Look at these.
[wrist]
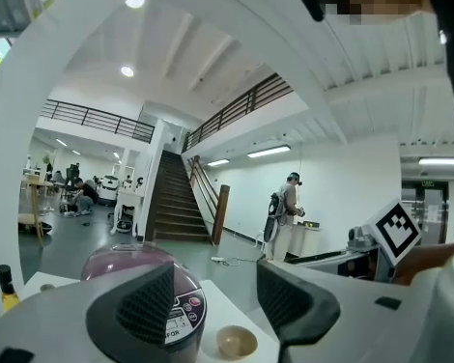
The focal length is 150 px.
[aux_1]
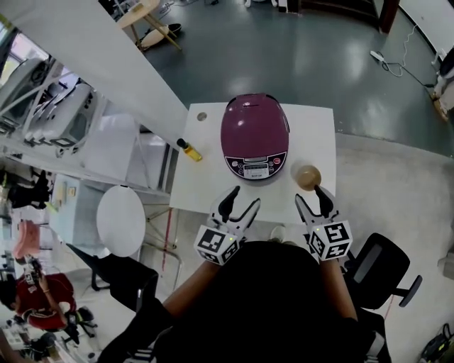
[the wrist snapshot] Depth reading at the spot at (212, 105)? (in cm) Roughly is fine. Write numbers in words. seven hundred fifty centimetres
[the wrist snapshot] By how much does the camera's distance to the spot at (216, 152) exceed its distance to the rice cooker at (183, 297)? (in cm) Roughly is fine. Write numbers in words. four hundred forty-two centimetres
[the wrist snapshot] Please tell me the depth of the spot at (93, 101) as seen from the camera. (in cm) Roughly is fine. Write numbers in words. four hundred thirty-eight centimetres
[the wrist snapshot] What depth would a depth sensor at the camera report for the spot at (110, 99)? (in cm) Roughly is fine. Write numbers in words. four hundred eighty-four centimetres
